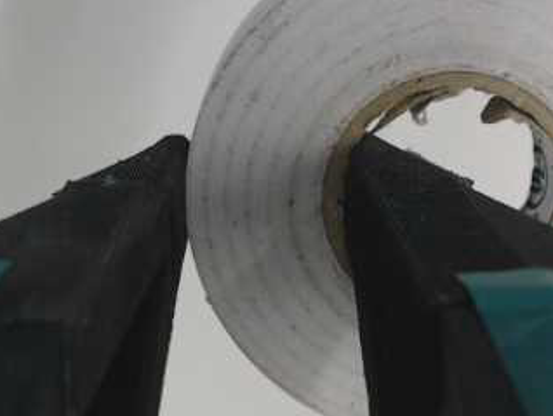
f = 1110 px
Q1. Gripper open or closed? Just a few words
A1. partly open, jaws apart

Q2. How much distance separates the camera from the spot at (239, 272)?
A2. 5.9 inches.

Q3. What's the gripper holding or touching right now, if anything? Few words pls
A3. a grey-white roll of tape

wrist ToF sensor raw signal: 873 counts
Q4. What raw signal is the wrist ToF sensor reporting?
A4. The wrist ToF sensor is reporting 873 counts.

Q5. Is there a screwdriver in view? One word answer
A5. No

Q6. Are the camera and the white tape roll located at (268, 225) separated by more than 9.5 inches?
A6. No.

